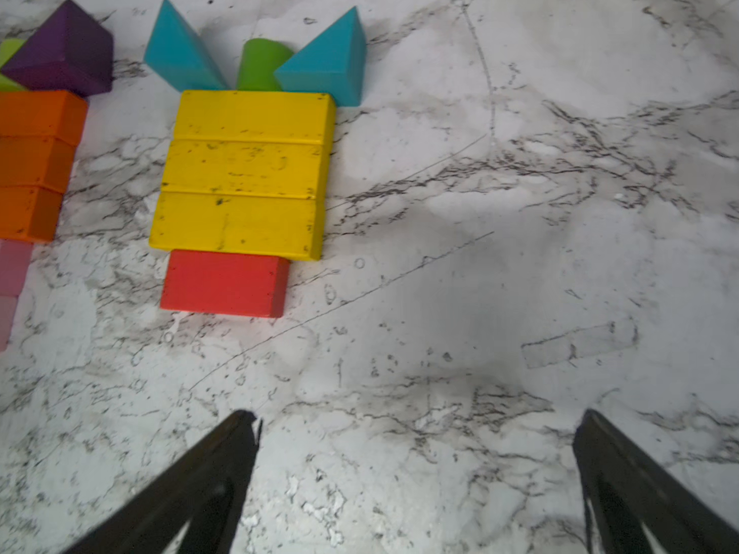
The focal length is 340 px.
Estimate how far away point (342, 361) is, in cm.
18.0
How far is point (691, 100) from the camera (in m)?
0.195
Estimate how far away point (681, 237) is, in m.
0.180
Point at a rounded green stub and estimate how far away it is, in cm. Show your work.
Location: (265, 55)
Opposite edges: (260, 90), (270, 40)
Apparent size = √((270 - 260)² + (90 - 40)²) = 51 px
True size ≈ 3.0 cm
Depth = focal length · true size / apparent size = 340 · 3.0 / 51 = 20.0 cm
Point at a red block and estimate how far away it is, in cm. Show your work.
Location: (215, 283)
Opposite edges: (165, 278), (285, 288)
Apparent size = √((285 - 165)² + (288 - 278)²) = 120 px
True size ≈ 6.4 cm
Depth = focal length · true size / apparent size = 340 · 6.4 / 120 = 18.1 cm
